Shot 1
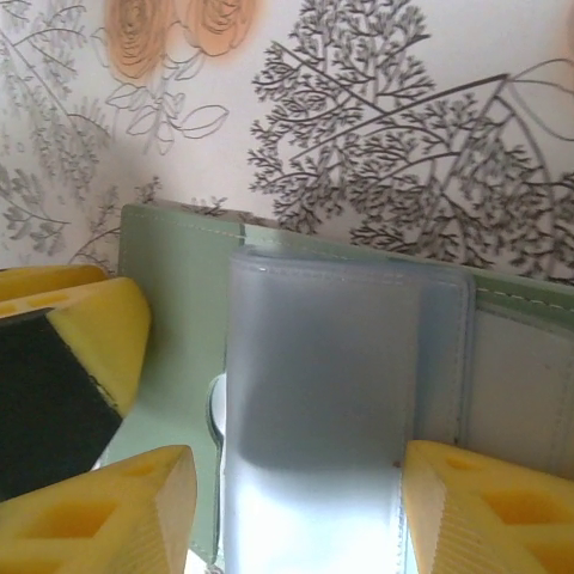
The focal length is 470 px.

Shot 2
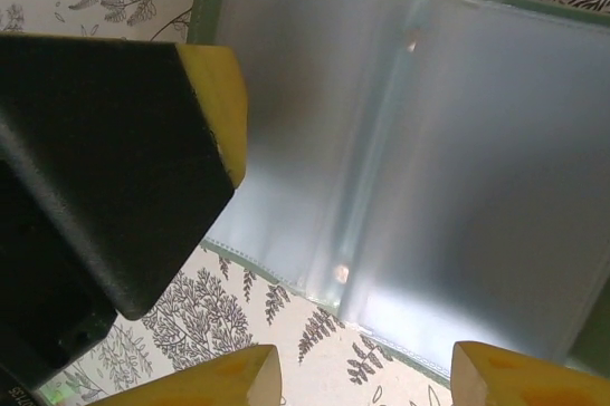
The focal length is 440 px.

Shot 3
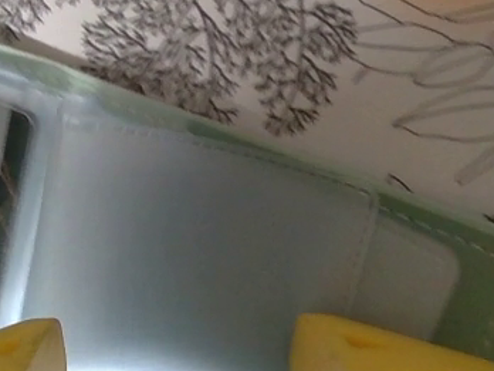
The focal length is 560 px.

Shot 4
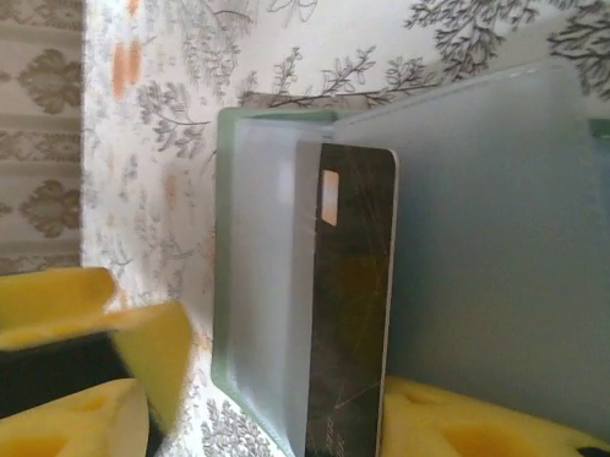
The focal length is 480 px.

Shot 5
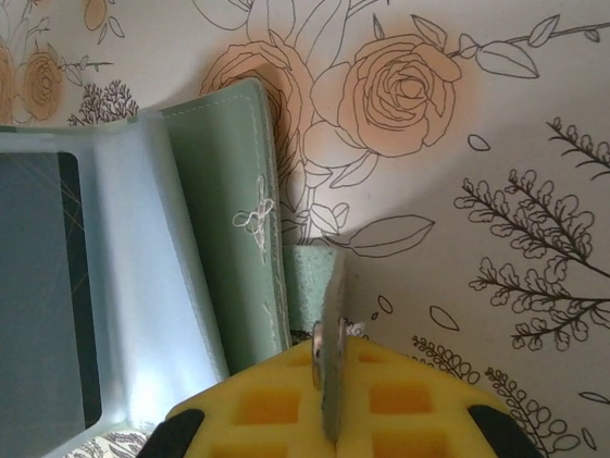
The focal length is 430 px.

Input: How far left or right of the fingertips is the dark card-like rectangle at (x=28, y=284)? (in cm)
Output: left 8.3 centimeters
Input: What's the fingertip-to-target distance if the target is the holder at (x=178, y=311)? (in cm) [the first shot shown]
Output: 6.9 centimeters
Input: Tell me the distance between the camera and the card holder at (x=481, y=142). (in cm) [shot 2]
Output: 11.6 centimeters
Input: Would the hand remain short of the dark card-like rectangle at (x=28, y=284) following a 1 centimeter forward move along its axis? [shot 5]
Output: yes
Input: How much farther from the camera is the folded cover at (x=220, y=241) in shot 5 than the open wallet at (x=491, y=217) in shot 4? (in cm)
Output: 3.3 centimeters
